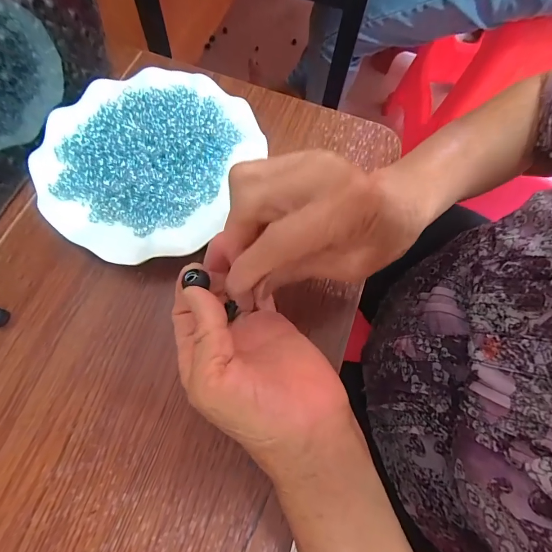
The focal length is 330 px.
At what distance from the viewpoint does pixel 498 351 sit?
0.689 ft

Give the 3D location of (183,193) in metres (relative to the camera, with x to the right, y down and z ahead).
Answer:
(-0.077, -0.069, 0.279)

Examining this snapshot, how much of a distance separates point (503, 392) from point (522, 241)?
96mm

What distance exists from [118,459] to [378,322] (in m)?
0.27

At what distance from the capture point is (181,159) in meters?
0.28

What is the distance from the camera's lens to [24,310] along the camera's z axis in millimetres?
255

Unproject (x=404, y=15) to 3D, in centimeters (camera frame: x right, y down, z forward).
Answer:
(20.3, -41.3, 53.6)

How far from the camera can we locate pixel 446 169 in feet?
0.74

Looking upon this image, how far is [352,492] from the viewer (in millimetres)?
161

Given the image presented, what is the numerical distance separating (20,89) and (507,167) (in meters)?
0.38

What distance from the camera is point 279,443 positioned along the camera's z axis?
155 millimetres

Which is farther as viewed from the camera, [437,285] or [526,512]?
[437,285]

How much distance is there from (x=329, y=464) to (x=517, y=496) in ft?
0.33

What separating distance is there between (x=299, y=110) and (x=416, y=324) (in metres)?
0.23

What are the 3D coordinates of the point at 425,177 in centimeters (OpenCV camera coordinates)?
(9.8, -6.4, 22.1)

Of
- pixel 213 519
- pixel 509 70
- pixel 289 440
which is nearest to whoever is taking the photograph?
pixel 289 440

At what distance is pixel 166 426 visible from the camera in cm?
23.1

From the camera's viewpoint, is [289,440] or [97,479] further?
[97,479]

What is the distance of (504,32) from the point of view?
0.54 meters

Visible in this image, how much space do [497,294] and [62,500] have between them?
305 mm

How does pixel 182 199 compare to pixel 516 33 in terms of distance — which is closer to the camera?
pixel 182 199

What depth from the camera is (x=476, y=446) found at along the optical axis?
0.656 ft

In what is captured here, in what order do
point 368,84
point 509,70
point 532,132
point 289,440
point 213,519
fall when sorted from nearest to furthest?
point 289,440 → point 213,519 → point 532,132 → point 509,70 → point 368,84
